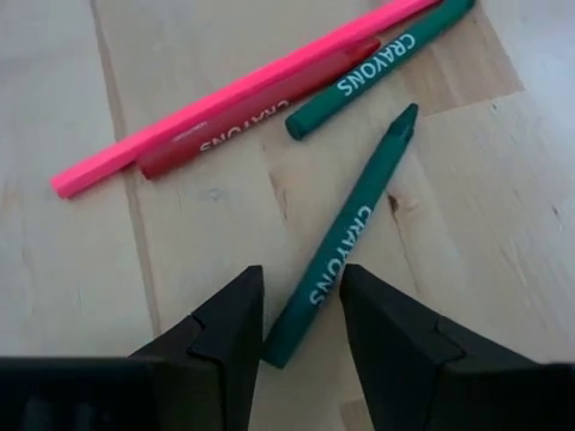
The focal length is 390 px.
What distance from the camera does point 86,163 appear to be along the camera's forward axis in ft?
0.275

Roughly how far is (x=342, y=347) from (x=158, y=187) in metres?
0.053

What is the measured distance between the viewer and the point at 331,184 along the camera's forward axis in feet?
0.286

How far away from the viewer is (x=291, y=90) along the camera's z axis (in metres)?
0.090

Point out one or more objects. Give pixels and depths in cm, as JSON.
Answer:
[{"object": "slim green crayon", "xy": [340, 253], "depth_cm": 8.1}]

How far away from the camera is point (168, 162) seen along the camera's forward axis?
0.281ft

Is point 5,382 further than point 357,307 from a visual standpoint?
No

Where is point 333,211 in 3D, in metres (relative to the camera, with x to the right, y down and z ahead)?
(0.010, -0.001, 0.086)

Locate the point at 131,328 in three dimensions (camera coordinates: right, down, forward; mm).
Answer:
(-33, 24, 79)

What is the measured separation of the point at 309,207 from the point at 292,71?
0.108 feet

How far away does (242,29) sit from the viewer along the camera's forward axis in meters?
0.095

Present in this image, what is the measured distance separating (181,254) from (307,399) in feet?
0.131

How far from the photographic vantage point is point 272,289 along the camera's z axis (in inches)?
3.21

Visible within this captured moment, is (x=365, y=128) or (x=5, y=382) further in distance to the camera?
(x=365, y=128)

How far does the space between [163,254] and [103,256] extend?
13 mm

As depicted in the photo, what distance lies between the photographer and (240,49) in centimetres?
9.3

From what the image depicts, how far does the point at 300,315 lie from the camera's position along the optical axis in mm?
78
